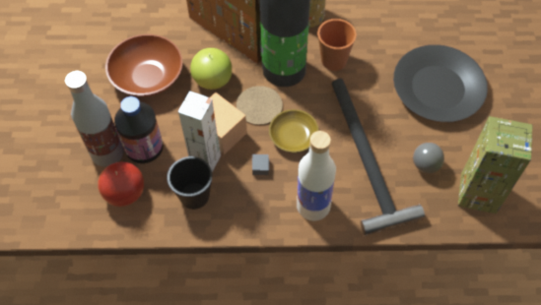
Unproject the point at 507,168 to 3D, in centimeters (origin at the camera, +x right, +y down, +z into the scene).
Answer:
(37.6, 2.6, 107.7)

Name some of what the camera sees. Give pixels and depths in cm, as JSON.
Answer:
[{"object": "ball", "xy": [429, 157], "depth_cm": 121.2}, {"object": "block", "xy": [260, 164], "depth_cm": 124.7}, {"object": "bottle", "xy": [285, 22], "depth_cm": 118.2}, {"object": "box", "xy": [200, 128], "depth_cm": 112.3}]

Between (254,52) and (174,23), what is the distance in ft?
0.654

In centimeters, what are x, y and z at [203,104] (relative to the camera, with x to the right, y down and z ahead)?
(-10.7, -7.7, 111.1)

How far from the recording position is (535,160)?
1267 millimetres

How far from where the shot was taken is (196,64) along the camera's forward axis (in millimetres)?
1303

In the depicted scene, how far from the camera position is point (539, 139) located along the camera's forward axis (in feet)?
4.231

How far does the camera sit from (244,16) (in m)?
1.281

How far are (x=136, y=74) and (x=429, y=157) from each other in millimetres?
591

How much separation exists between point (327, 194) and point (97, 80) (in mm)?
535

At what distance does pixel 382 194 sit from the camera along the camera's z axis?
120.9 cm

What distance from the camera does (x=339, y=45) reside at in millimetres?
1379

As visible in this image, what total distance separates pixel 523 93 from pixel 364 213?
424 millimetres

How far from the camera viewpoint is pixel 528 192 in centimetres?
123.5

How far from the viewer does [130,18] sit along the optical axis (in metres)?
1.444
